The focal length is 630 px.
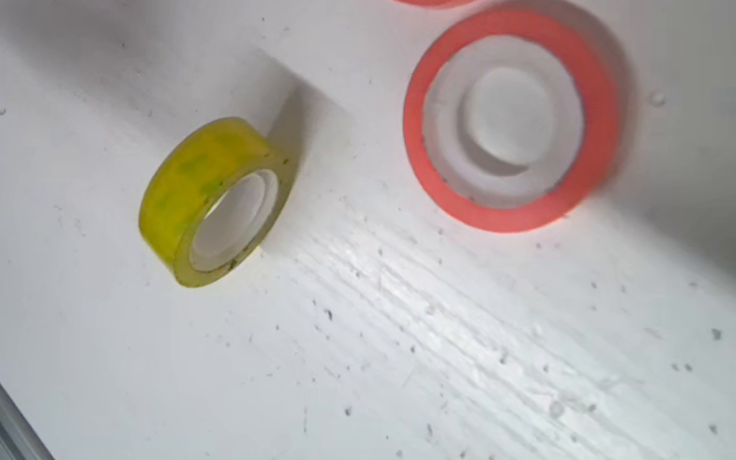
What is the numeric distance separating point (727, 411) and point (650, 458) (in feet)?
0.07

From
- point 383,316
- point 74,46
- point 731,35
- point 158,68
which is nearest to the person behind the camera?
point 731,35

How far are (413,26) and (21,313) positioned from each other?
8.73 inches

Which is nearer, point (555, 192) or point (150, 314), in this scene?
point (555, 192)

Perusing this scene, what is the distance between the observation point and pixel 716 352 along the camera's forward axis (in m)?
0.15

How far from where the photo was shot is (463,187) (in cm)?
16.8

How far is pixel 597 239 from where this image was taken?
160 millimetres

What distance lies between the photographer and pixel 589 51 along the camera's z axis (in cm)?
15.3

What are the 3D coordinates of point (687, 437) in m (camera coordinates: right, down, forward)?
(0.071, 0.043, 0.159)

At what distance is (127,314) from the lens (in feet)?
0.80

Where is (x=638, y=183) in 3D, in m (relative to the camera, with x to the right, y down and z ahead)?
(0.061, -0.011, 0.154)

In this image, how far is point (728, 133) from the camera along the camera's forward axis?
144 mm

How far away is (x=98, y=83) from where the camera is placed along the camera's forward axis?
235 millimetres

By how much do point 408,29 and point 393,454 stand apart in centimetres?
11.5

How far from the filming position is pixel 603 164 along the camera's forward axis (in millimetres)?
155

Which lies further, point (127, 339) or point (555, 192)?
point (127, 339)

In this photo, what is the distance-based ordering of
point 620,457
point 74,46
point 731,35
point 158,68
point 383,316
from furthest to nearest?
point 74,46, point 158,68, point 383,316, point 620,457, point 731,35

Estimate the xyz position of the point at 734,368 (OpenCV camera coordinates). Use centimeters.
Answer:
(7.8, 2.7, 15.2)

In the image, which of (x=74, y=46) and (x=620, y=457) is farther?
(x=74, y=46)

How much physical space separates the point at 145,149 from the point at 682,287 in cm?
17.5

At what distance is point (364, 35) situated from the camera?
0.18 metres

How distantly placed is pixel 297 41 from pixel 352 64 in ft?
0.07

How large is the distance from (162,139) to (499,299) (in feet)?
0.42
